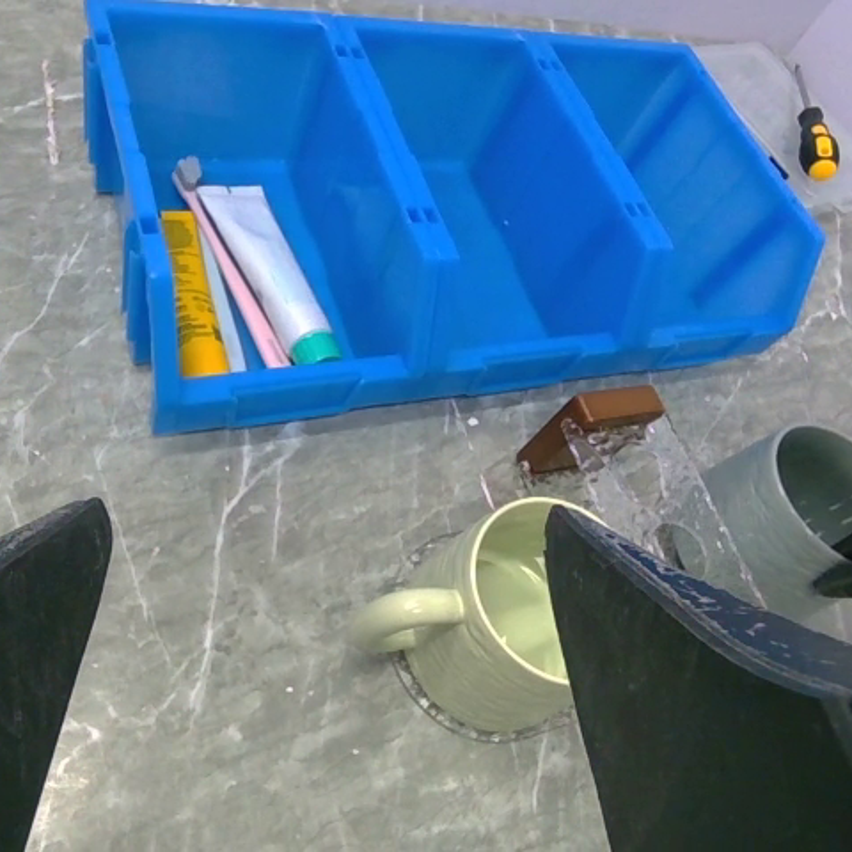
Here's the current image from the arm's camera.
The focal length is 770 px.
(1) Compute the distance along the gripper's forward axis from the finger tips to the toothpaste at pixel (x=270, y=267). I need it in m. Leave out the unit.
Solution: 0.300
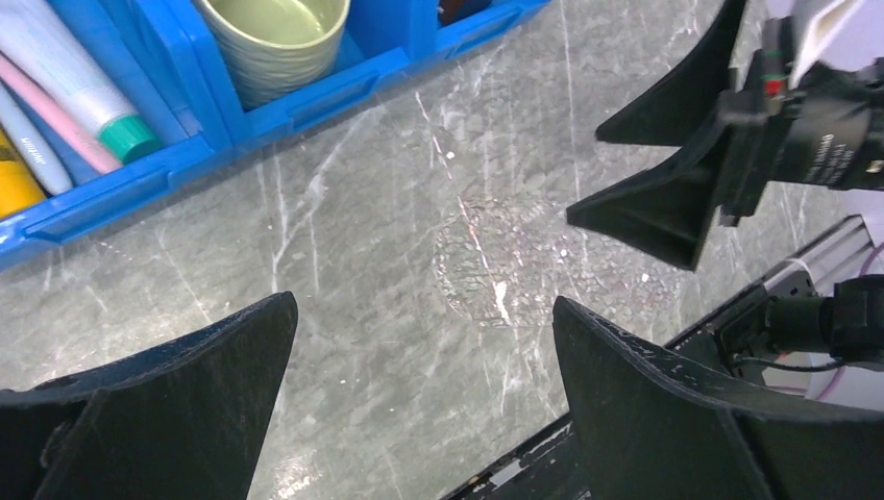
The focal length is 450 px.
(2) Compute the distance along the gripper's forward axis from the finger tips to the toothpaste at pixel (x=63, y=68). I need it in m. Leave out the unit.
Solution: 0.169
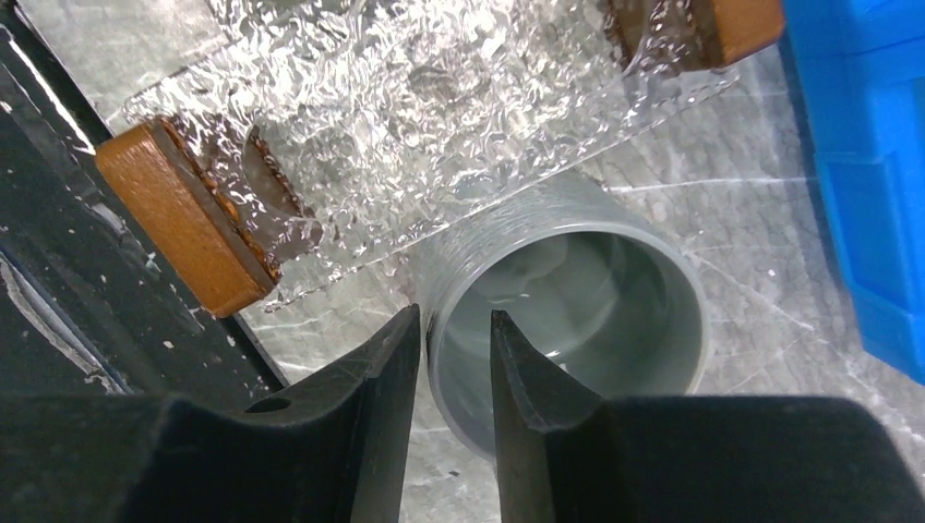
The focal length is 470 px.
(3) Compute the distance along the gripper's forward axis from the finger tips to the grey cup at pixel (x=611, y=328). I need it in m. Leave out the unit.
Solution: 0.020
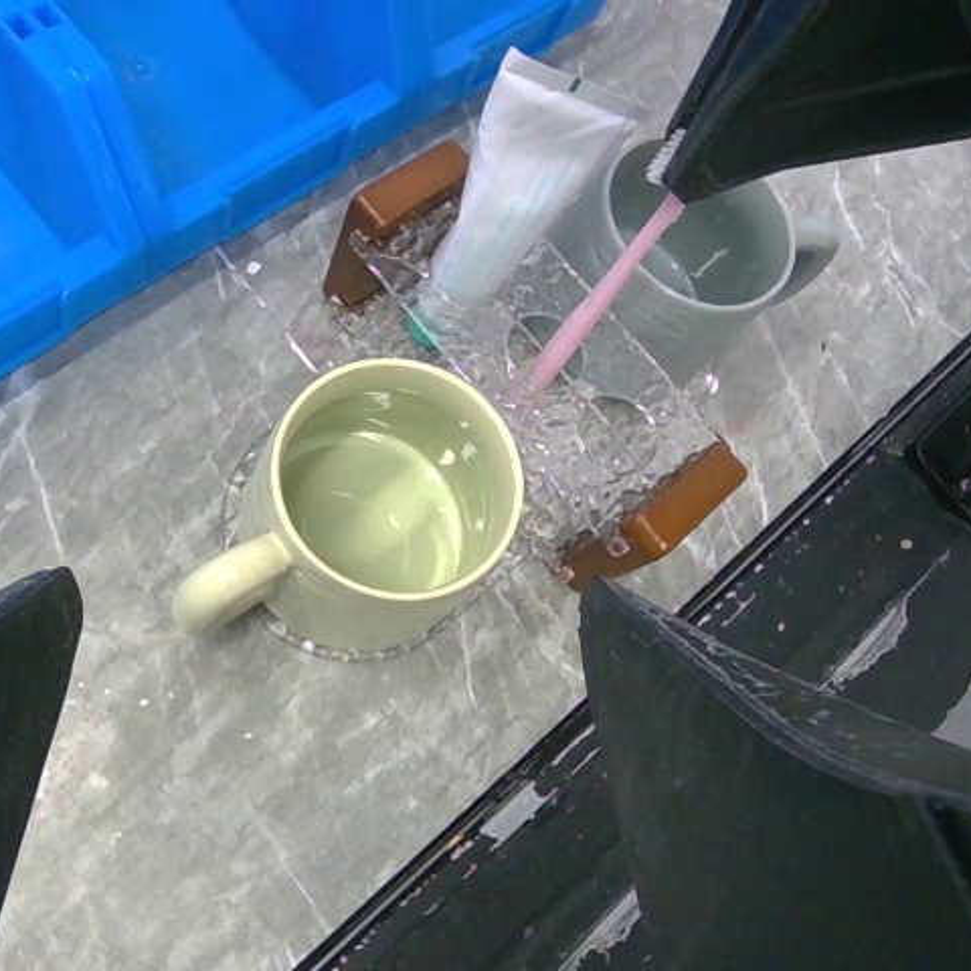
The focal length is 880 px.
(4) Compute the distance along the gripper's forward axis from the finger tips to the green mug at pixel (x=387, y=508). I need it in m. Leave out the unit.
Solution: 0.162
